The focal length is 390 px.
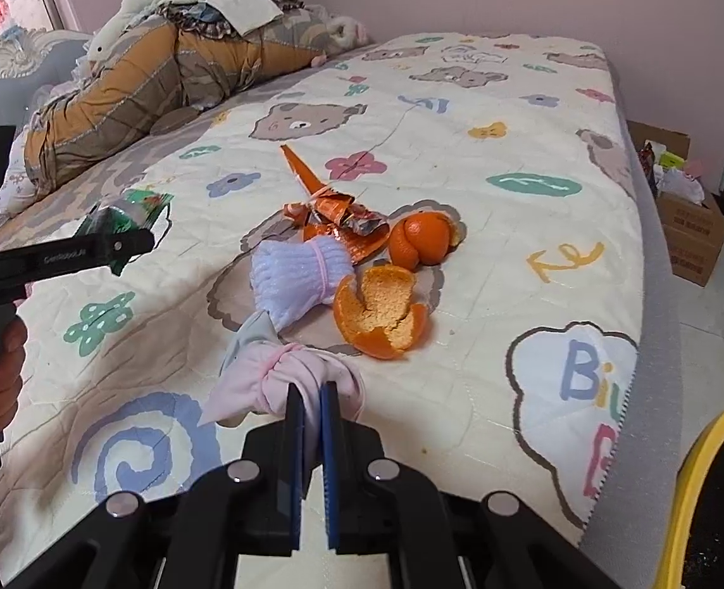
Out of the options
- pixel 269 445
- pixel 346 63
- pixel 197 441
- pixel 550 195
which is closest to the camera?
pixel 269 445

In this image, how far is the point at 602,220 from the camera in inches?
13.01

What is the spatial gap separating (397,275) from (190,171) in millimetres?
507

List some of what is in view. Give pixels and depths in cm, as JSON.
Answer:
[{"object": "cartoon-print bedspread", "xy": [499, 239], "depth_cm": 32.5}, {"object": "part-peeled orange", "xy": [424, 239], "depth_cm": 30.9}]

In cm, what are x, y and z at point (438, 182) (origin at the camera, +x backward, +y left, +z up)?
(-41.8, -8.8, 12.4)

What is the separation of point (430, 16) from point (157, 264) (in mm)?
1560

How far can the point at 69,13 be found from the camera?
4.105 feet

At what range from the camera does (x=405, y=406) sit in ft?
0.741

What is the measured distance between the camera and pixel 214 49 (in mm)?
1039

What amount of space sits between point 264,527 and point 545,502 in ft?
0.550

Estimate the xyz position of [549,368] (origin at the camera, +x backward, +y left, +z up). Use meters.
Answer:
(-0.221, -0.118, -0.046)

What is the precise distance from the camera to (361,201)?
413 mm

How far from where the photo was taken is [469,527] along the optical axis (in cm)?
6.9

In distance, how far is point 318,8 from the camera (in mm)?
1359

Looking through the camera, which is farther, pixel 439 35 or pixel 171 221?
pixel 439 35

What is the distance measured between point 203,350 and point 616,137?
64.8cm

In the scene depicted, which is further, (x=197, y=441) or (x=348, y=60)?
(x=348, y=60)

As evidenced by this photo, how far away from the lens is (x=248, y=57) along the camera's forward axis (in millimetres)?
1117
